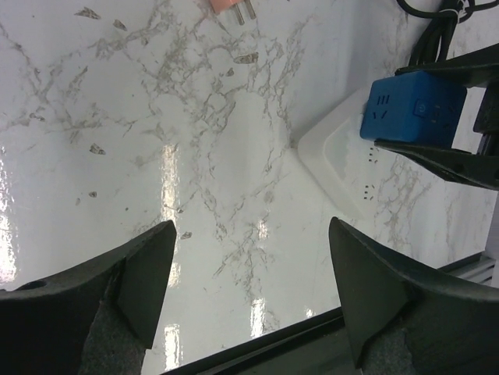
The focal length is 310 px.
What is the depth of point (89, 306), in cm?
7.2
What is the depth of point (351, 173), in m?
0.374
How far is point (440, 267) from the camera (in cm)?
57.2
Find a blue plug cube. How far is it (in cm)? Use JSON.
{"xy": [415, 107], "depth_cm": 25.5}
